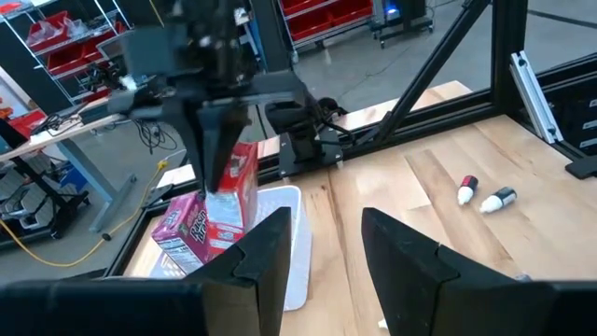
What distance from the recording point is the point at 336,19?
4.164 m

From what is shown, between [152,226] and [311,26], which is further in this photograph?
[311,26]

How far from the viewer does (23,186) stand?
2.373 metres

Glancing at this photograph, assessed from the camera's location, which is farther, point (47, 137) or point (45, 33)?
point (45, 33)

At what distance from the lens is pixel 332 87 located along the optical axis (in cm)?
318.9

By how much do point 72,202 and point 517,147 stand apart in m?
3.293

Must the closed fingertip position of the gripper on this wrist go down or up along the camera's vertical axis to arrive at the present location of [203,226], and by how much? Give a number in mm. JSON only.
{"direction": "down", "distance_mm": 53}

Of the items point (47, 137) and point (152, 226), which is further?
point (47, 137)

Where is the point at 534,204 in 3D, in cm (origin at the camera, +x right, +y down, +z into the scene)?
(29.3, 4.3, 37.6)

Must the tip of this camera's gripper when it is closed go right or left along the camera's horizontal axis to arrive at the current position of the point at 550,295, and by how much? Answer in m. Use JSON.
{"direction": "right", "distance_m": 0.019}

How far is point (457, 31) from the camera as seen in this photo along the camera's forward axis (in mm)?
459

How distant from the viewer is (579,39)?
7.792 ft

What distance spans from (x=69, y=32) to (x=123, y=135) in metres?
1.612

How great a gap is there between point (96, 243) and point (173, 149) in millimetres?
1216

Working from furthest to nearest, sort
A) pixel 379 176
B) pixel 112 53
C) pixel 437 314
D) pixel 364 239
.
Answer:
pixel 112 53
pixel 379 176
pixel 364 239
pixel 437 314

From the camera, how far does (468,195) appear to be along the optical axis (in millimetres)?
408

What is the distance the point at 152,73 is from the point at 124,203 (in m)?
2.826

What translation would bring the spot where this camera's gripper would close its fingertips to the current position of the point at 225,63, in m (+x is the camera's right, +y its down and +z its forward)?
(-0.076, -0.112, 0.152)

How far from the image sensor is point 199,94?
0.266 m

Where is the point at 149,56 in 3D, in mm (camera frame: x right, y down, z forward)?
(-109, -83, 217)

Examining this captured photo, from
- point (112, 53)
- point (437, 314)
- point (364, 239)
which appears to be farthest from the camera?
point (112, 53)

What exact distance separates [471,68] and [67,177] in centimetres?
370.7

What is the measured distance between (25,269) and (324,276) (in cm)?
287.8

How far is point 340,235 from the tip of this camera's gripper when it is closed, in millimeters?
341

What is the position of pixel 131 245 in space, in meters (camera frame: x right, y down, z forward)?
(-0.325, 0.142, 0.573)

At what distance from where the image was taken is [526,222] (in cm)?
36.0

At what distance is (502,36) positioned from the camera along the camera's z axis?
0.466m
